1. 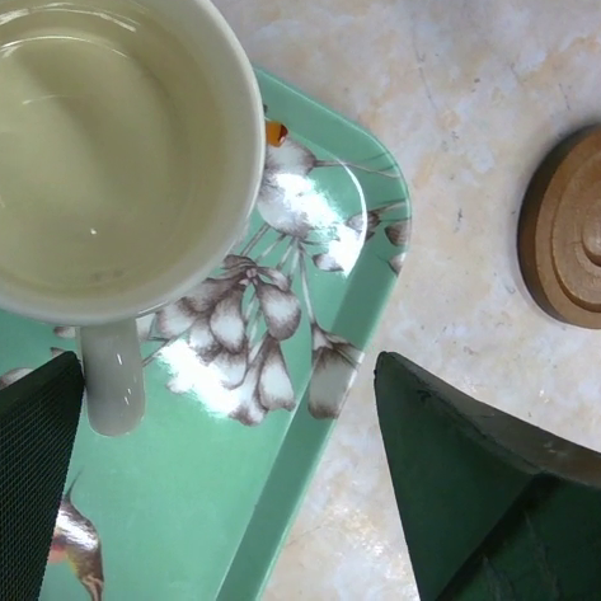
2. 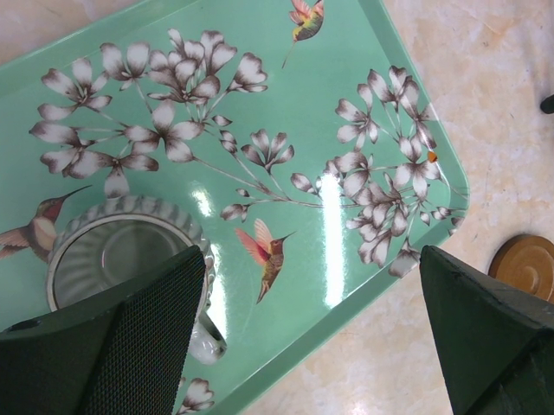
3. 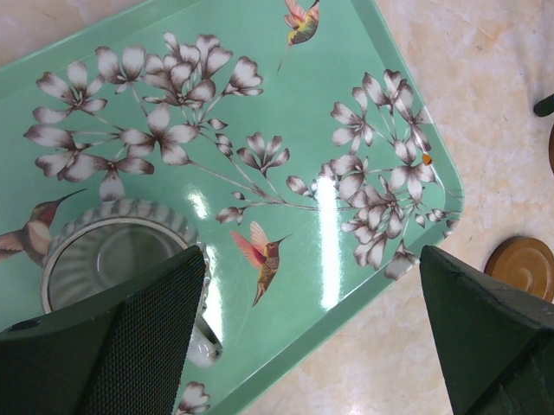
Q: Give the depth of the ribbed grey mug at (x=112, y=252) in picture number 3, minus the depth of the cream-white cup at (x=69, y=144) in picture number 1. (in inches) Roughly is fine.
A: 5 inches.
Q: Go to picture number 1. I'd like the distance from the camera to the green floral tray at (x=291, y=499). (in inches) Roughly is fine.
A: 10 inches.
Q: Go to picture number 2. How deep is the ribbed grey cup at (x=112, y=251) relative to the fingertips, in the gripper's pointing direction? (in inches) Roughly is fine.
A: 3 inches.
